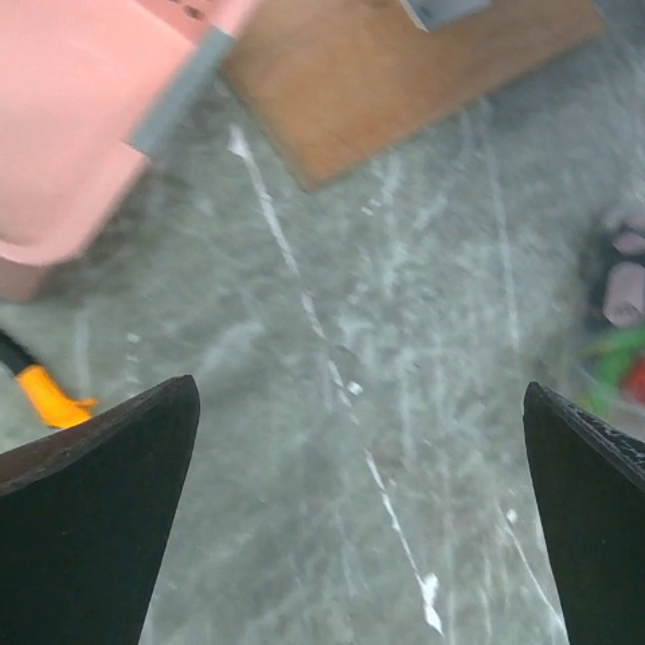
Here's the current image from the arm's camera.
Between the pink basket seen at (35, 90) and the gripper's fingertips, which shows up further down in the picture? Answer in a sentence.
The gripper's fingertips are further down in the picture.
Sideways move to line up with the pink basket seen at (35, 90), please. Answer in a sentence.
The lateral move that lines the hand up with the pink basket is 175 millimeters left.
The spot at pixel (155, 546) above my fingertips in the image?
No.
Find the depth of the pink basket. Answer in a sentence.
In this image, the depth of the pink basket is roughly 295 millimeters.
